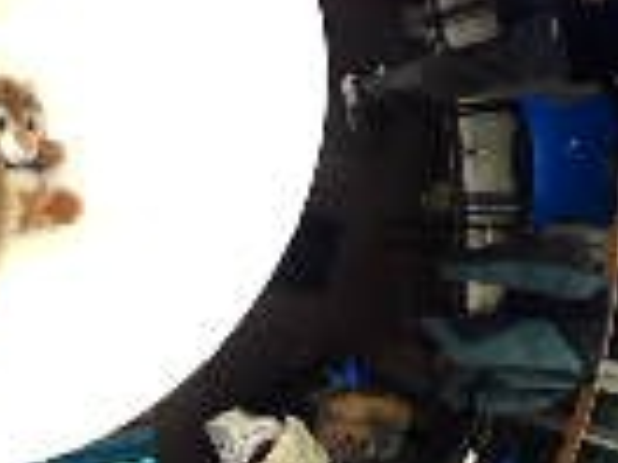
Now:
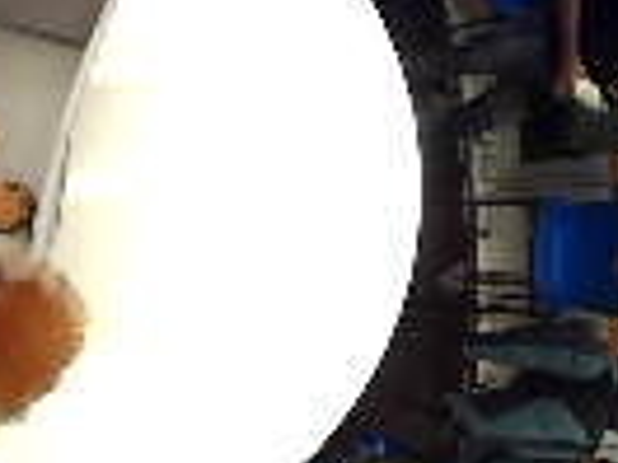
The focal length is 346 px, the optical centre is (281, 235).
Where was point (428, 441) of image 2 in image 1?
[414, 372]
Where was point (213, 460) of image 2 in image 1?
[57, 370]
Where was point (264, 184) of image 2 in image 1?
[86, 51]
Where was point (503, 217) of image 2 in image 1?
[486, 130]
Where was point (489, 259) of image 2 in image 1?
[473, 176]
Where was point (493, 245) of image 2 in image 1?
[478, 161]
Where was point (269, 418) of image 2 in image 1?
[121, 323]
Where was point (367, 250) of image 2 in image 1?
[242, 123]
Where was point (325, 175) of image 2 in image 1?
[172, 37]
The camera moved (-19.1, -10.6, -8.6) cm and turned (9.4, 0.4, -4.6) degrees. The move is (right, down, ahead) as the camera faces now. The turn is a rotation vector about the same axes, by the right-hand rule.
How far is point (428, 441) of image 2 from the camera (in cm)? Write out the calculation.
Same point in image 1: (414, 372)
Lens distortion: too large to triangulate
Depth: about 201.6 cm
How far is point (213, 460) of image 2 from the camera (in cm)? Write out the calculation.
Same point in image 1: (57, 370)
Lens distortion: too large to triangulate
Depth: about 40.3 cm
